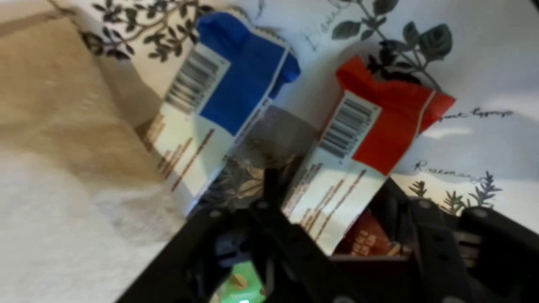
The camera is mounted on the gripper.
> Suppose the blue-topped packet near <240, 64> leans over sideways onto the red-topped packet near <386, 112>. Which side of the blue-topped packet near <240, 64> should be propped, right or left, camera's view?
Right.
> When pixel columns are numbered from the right, which object has the smaller column index, the green packet near <242, 291> or the red-topped packet near <386, 112>?
The red-topped packet.
